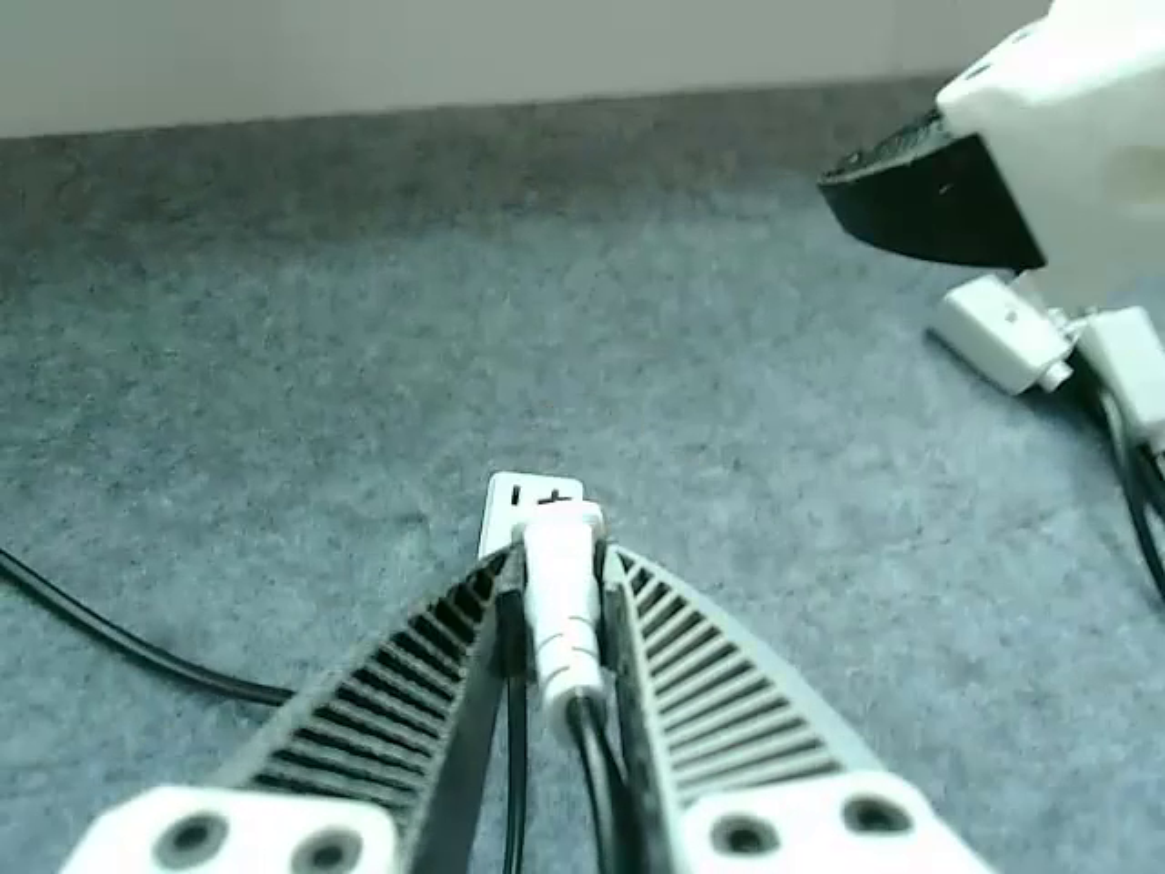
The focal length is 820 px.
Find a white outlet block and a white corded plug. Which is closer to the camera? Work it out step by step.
White outlet block: at (516, 492), depth: about 25.4 cm
White corded plug: at (559, 532), depth: about 13.3 cm
Comparison: 13.3 < 25.4
Answer: white corded plug
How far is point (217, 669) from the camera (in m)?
0.228
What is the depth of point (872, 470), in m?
0.301
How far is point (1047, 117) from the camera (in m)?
0.109
